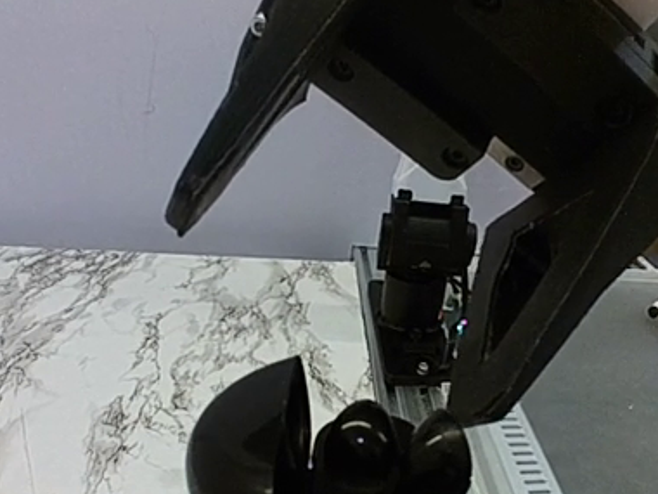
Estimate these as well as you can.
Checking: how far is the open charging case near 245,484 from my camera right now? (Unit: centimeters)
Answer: 7.5 cm
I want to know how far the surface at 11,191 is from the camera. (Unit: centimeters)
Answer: 75.2 cm
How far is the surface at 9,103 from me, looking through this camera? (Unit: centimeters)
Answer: 70.8 cm
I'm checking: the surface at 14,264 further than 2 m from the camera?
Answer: No
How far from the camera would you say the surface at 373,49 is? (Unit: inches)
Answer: 5.8 in
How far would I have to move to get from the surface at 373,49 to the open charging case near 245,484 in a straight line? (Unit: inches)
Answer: 4.5 in
